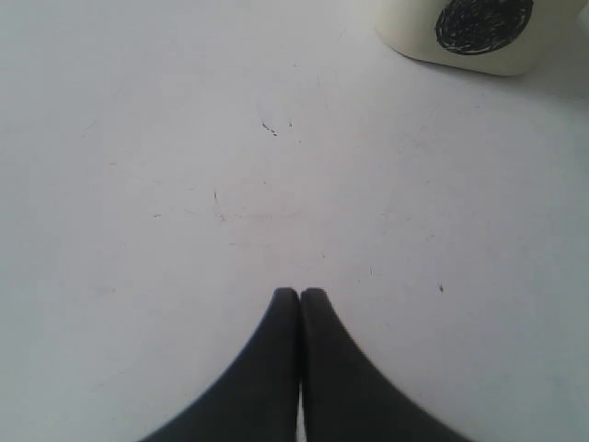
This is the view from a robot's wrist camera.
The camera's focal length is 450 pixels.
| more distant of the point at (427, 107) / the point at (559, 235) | point at (427, 107) |
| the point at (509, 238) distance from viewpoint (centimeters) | 32 |
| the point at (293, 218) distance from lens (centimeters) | 30 |
